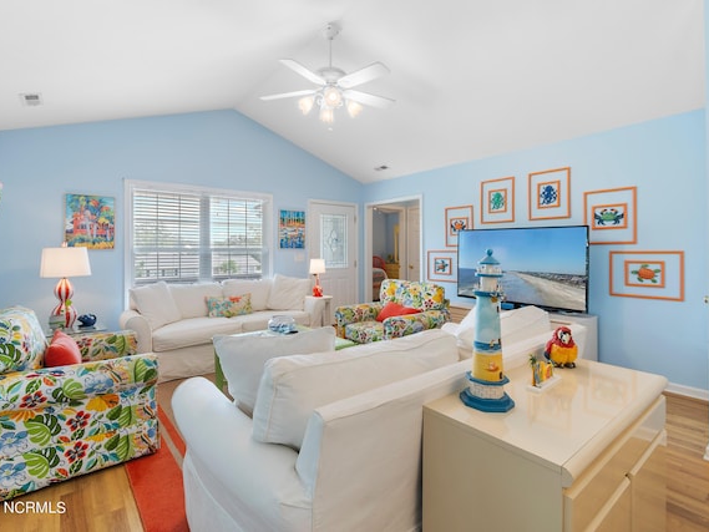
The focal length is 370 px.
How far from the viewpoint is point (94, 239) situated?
4024mm

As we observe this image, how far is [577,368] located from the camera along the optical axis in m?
1.62

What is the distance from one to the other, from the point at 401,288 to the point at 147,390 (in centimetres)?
264

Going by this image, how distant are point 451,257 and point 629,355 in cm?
221

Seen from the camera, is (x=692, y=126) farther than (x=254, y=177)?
No

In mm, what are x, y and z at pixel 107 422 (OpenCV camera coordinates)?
(-1383, 880, 2045)

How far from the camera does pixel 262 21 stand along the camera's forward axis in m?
2.83

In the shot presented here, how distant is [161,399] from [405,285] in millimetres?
2566

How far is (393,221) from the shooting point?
8.19 metres

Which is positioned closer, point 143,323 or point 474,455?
point 474,455

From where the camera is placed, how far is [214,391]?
1570 millimetres

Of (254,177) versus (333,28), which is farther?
(254,177)

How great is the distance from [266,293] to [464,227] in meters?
2.73

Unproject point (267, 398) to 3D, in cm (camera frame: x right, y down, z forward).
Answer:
(-27, 40, 111)

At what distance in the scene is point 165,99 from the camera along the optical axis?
3867 millimetres

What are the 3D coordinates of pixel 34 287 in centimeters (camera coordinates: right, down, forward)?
(-324, 21, 369)

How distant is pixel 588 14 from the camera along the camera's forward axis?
8.24 feet

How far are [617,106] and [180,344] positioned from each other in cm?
457

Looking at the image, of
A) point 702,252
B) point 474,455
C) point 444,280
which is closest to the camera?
point 474,455

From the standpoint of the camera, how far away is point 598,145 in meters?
3.60

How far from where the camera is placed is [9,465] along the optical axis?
179 cm

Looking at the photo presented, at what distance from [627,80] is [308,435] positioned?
3.64 meters

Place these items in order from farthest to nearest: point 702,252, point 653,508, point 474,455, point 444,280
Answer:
point 444,280, point 702,252, point 653,508, point 474,455
